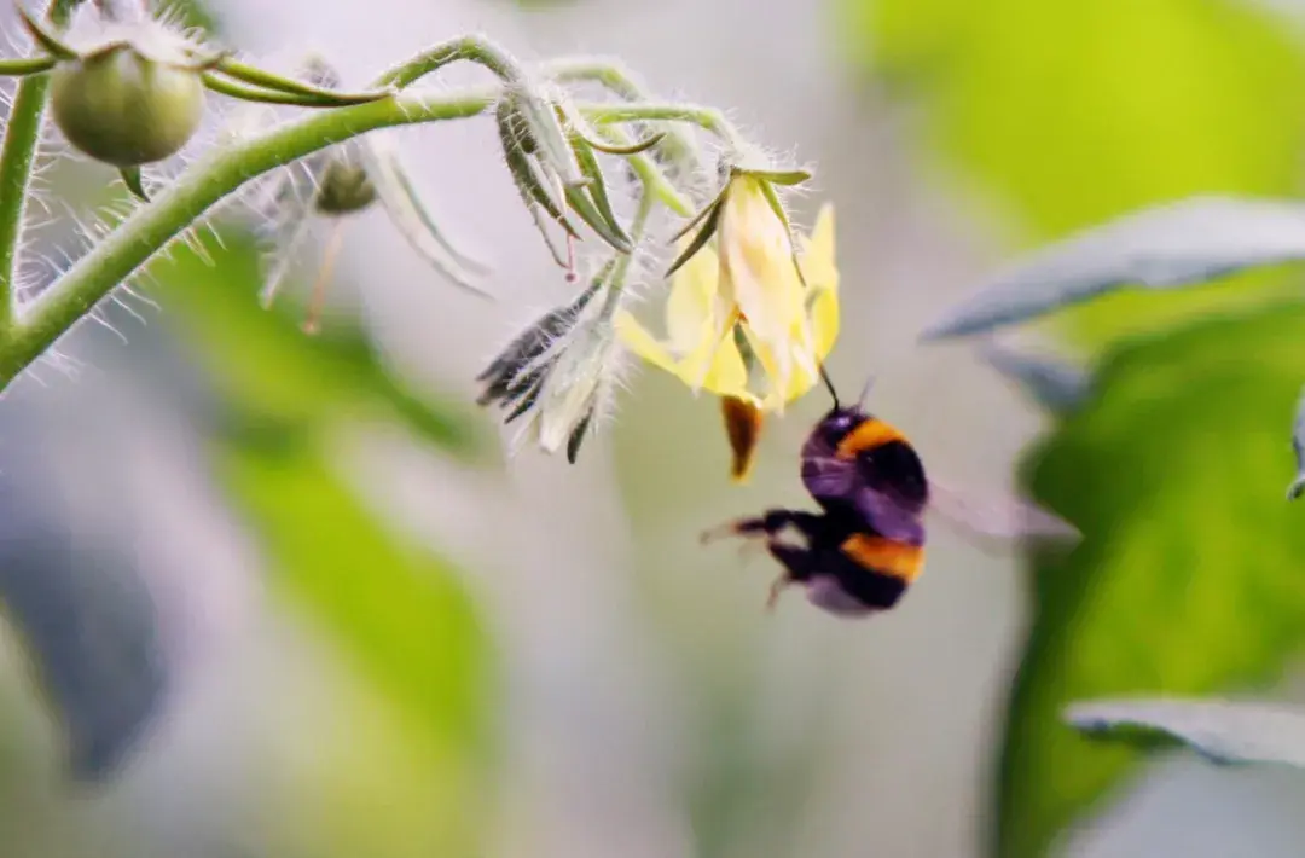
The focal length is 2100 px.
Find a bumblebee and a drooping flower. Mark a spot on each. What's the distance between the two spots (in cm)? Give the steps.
Bumblebee: pixel (869, 516), depth ~ 17.6 cm
Drooping flower: pixel (735, 317), depth ~ 15.1 cm
Gap across the image ~ 2.0 cm
Depth gap = 17.6 - 15.1 = 2.5 cm
Total distance = sqrt(gap across the image**2 + depth gap**2) = sqrt(2.0**2 + 2.5**2) = 3.2 cm
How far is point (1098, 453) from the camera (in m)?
0.198
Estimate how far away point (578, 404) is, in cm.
15.2
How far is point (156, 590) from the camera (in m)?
0.196
